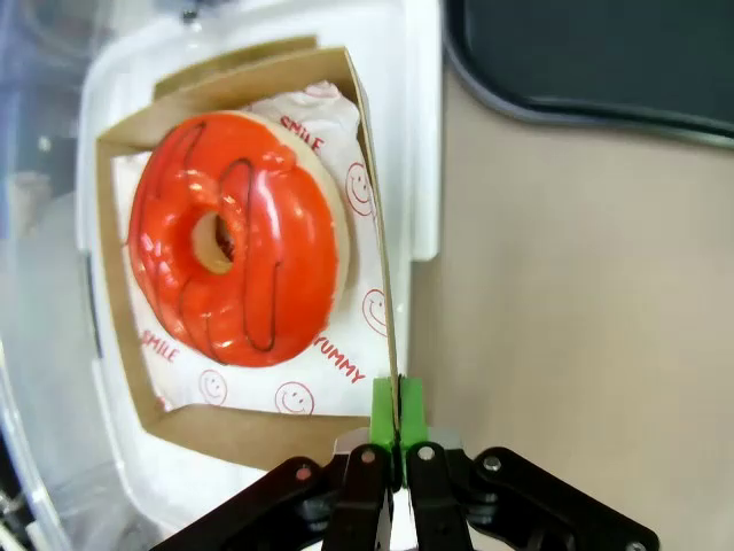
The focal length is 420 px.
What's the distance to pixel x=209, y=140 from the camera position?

Around 4.8 in.

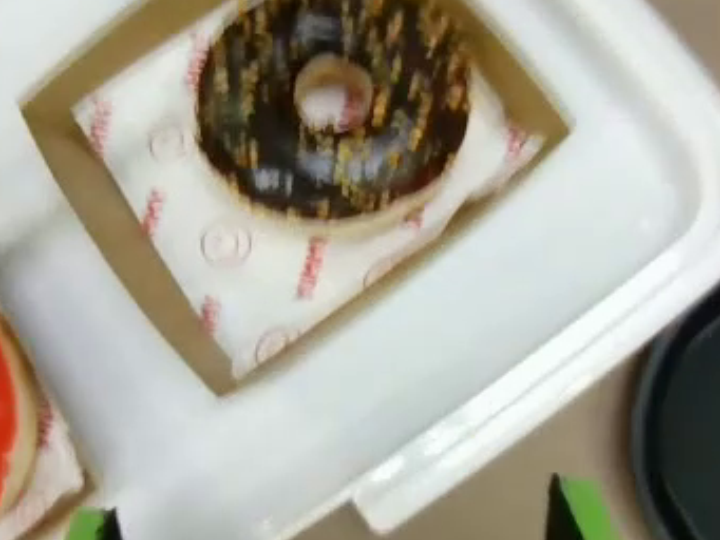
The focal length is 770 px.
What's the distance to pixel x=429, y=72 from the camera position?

Around 9.3 in.

